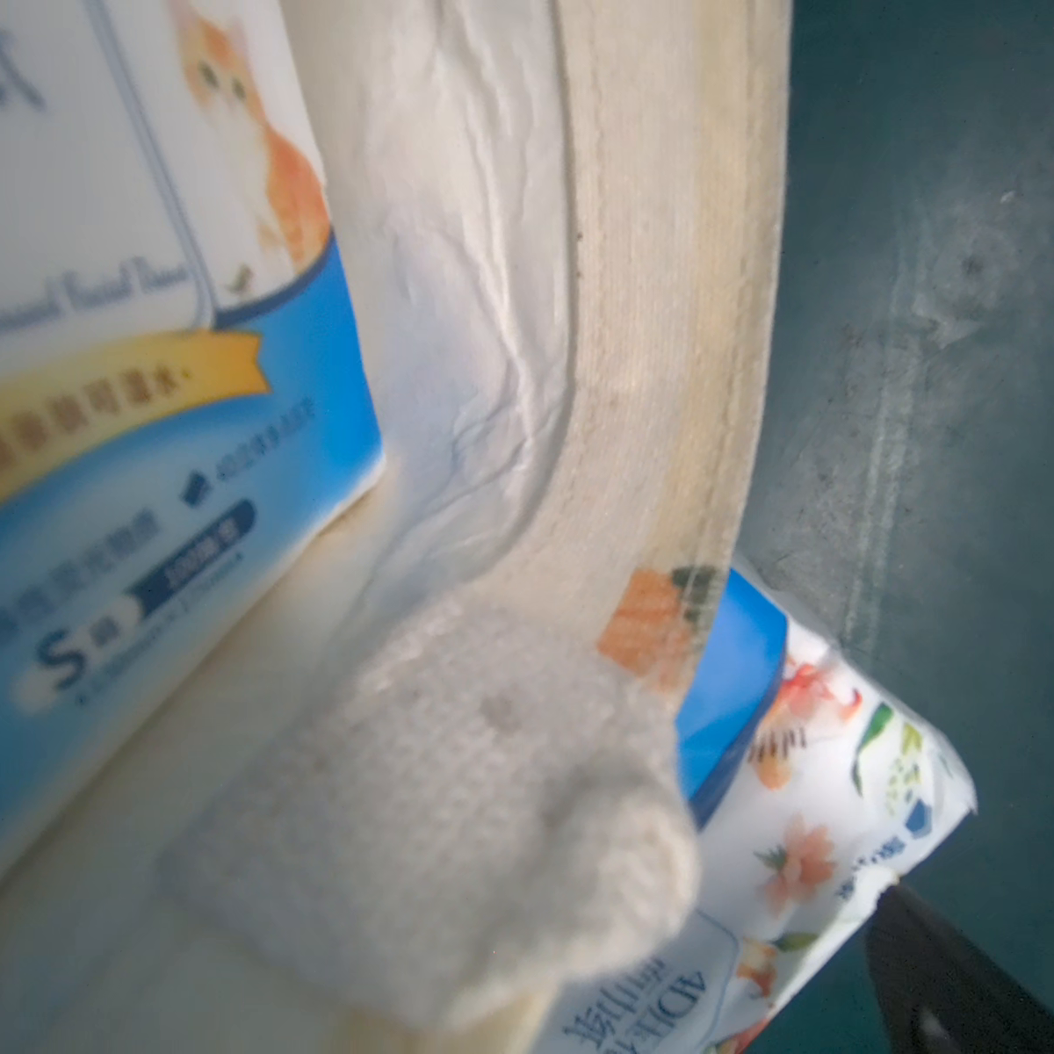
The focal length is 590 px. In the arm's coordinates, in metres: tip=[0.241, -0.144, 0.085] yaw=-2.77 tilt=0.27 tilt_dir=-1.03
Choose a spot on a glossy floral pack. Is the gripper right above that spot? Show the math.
Glossy floral pack: pixel (848, 796)
Going straight down, the gripper lands at: (586, 686)
Offset right in the image ≈ 0.046 m
Offset up in the image ≈ 0.011 m (measured parallel to the ground, though from here the point appears below the landing spot)
Image right, in the arm's axes = (cos(yaw), sin(yaw)) = (cos(-2.77), sin(-2.77)) = (-0.932, -0.363)
Image up, in the arm's axes = (-sin(yaw), cos(yaw)) = (0.363, -0.932)
Move = offset right × image right + offset up × image up = 0.046 × (-0.932, -0.363) + 0.011 × (0.363, -0.932) = (-0.039, -0.027) m
New position = tip + move = (0.241, -0.144) + (-0.039, -0.027) = (0.202, -0.171) m
Length of the move = √((-0.039)² + (-0.027)²) = 0.047 m
Lined up (within 0.02 m)? 0.047 ≥ 0.02, so no
